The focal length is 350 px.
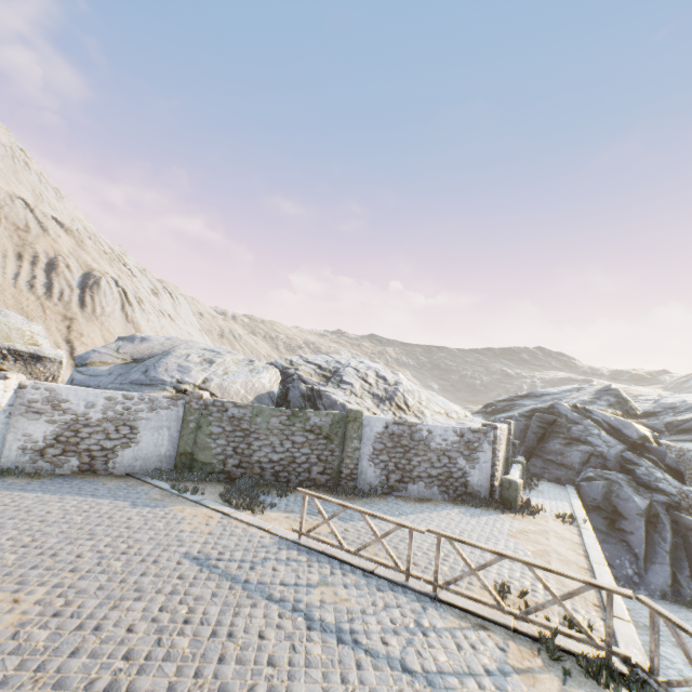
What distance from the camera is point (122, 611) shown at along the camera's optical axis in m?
5.69

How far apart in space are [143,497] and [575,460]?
21170mm

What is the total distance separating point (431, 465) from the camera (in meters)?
14.1

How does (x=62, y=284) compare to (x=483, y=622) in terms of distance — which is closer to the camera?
(x=483, y=622)

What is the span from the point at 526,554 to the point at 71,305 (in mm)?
41003

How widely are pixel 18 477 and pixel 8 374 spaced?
11.0 ft

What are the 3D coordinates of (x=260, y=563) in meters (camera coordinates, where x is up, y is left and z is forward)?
(-4.80, 1.89, 7.62)

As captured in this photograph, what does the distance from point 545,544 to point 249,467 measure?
10.3m

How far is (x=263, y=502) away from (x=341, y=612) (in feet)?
17.8

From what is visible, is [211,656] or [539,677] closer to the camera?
[211,656]

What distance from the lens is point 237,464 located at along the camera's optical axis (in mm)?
13352

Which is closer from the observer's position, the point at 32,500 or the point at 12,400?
the point at 32,500

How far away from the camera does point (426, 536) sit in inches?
398

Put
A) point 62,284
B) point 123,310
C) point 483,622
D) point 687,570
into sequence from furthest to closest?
1. point 123,310
2. point 62,284
3. point 687,570
4. point 483,622

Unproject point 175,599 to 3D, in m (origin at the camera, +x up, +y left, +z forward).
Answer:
(-4.49, 3.02, 6.13)

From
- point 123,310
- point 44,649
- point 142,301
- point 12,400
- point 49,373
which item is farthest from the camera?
point 142,301

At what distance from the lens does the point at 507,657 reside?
564 cm

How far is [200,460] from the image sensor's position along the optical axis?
13.2 m

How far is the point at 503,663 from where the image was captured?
18.1ft

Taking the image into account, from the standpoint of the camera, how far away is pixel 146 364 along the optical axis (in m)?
16.3

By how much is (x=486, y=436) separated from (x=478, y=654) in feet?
31.7

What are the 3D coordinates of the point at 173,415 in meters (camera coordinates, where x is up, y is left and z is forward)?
(-2.68, 6.64, 13.32)

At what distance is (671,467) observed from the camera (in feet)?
60.8
